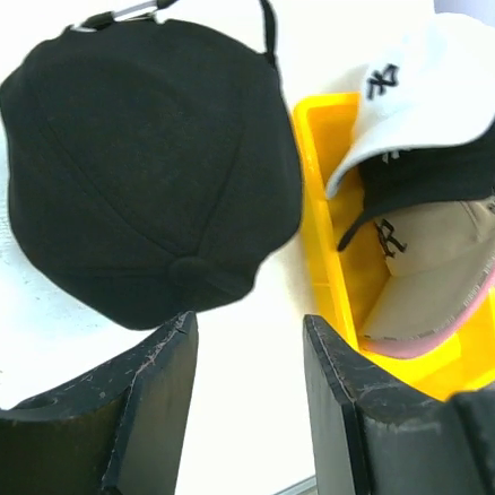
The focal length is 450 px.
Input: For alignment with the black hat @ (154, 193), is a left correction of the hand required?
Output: yep
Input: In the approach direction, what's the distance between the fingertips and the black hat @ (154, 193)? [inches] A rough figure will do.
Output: about 2 in
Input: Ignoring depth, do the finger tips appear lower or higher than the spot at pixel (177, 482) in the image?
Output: higher
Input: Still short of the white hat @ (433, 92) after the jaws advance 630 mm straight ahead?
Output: nope
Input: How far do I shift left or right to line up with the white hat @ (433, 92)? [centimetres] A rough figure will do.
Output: right: 15 cm
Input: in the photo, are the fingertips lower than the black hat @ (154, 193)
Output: yep
